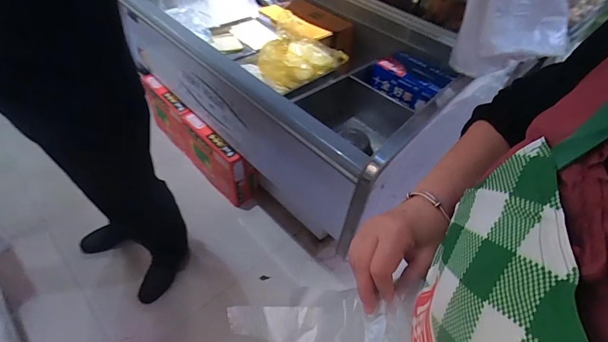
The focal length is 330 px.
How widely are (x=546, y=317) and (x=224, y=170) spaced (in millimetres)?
1418

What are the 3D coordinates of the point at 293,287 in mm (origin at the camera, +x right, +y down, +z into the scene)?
(-45, 487, 1367)

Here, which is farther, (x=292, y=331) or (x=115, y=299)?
(x=115, y=299)

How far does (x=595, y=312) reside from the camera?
14.3cm

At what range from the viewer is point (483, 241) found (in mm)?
212

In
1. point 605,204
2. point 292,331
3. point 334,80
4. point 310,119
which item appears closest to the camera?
point 605,204

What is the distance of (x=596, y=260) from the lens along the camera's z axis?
0.500 feet

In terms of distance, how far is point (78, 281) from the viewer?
1296mm

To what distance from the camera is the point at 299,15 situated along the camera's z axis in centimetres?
160.6

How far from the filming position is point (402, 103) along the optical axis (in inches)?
50.45

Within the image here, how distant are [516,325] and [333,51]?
125.6 centimetres

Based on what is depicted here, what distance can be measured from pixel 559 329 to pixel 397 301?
0.19 metres

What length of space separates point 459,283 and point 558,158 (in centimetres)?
9.6

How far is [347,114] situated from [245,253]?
734 millimetres

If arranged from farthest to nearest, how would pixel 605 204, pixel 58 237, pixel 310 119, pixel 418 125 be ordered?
1. pixel 58 237
2. pixel 310 119
3. pixel 418 125
4. pixel 605 204

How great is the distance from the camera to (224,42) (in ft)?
5.33

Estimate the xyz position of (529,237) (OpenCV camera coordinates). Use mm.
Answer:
(125, 37, 181)

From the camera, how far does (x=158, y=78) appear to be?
1.73 metres

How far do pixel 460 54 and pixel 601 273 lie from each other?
32.18 inches

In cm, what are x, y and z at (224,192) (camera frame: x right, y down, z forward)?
(-39.2, 10.5, 161.7)

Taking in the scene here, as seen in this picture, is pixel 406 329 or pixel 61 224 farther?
pixel 61 224

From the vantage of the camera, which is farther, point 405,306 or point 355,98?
point 355,98

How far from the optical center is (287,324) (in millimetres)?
464
